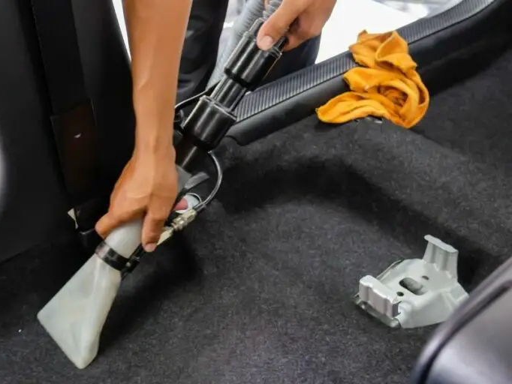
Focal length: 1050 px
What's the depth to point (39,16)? The photo places point (39,16) at a depth of 3.4 ft.
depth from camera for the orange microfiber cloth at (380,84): The depth of the orange microfiber cloth at (380,84) is 4.7 ft.
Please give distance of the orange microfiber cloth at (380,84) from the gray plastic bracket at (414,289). As the crow flies, the orange microfiber cloth at (380,84) to the gray plastic bracket at (414,289) is 1.0 ft.
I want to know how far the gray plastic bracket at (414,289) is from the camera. The gray plastic bracket at (414,289) sits 4.2 ft from the camera.
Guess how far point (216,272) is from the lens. Point (216,272) is at a depth of 4.4 ft.
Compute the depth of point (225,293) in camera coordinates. The photo places point (225,293) at a depth of 4.3 ft.
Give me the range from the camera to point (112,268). The range from the camera to point (112,268) is 4.0 ft.
